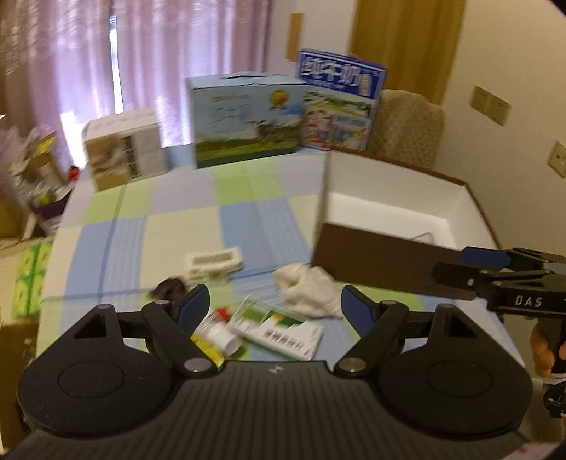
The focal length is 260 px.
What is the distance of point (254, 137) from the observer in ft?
2.008

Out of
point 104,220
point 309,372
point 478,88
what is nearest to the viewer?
point 309,372

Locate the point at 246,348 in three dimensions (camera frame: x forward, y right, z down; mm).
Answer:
(318, -39, 161)

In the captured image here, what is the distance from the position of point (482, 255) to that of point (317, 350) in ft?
0.779

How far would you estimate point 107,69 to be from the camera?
1003 millimetres

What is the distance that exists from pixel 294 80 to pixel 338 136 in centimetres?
20.2

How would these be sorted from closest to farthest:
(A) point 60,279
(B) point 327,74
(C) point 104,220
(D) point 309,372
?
(D) point 309,372 < (A) point 60,279 < (C) point 104,220 < (B) point 327,74

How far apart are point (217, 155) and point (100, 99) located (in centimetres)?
109.8

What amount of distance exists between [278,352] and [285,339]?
3.2cm

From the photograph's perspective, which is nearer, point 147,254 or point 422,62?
point 147,254

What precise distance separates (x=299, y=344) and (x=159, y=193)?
1.369ft

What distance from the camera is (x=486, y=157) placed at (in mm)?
710

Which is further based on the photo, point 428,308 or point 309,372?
point 428,308

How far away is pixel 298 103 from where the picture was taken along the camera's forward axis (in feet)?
1.950

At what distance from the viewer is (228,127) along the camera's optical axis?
563 millimetres

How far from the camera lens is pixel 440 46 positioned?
65.8cm

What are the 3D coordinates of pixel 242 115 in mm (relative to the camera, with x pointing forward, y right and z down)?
(555, -75, -246)

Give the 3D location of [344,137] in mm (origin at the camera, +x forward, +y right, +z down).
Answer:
(686, 189, -242)

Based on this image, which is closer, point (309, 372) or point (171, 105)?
point (309, 372)

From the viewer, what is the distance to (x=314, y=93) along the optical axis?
625 mm

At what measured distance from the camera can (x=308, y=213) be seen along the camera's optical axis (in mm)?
528

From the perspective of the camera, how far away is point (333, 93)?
61.3 cm

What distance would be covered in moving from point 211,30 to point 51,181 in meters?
1.065
